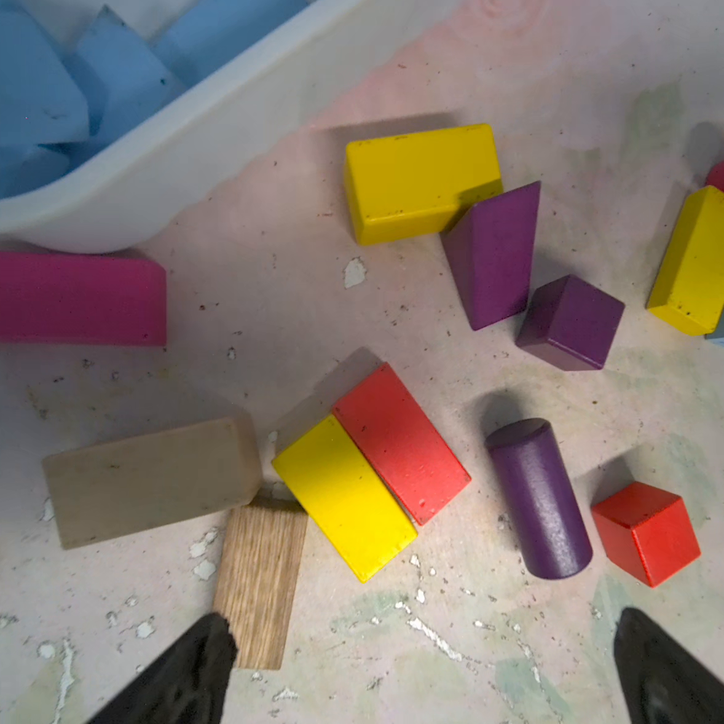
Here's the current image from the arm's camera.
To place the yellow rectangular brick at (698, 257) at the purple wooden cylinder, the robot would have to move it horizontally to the left in the image.
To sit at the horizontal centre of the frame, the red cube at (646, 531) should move left.
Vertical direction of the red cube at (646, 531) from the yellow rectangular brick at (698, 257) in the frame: down
